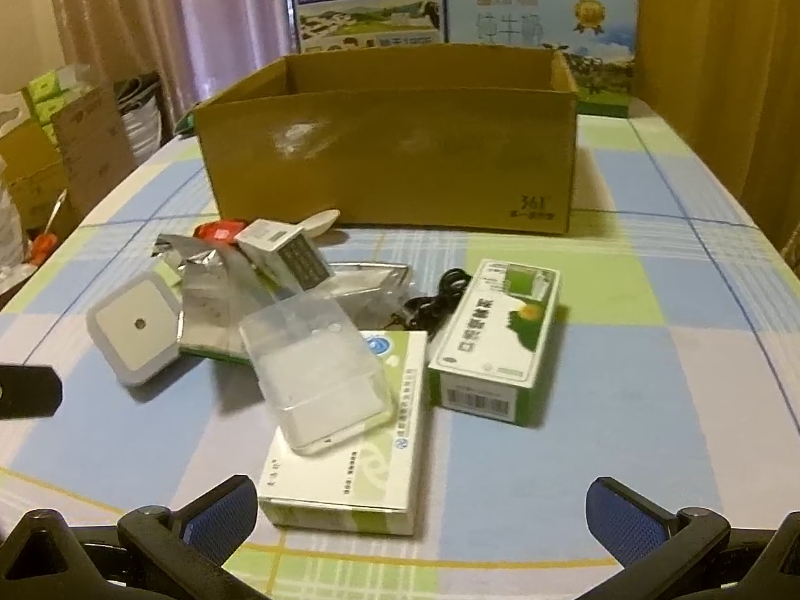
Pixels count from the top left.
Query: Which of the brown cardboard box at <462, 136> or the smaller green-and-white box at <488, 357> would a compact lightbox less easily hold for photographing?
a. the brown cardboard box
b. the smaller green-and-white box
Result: a. the brown cardboard box
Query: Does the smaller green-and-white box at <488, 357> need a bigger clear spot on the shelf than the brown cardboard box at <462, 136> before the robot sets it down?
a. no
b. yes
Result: a. no
